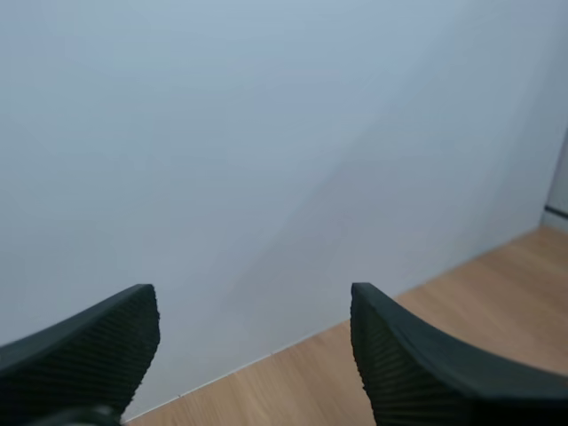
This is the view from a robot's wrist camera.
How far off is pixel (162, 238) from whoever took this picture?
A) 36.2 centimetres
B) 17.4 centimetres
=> A
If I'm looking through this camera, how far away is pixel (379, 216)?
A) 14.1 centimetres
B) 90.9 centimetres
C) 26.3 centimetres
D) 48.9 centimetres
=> D
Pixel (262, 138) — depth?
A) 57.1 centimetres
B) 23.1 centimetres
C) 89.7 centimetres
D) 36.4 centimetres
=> D
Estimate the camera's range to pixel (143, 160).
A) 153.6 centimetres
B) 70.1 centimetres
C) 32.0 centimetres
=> C
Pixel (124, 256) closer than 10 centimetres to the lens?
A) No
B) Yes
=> A
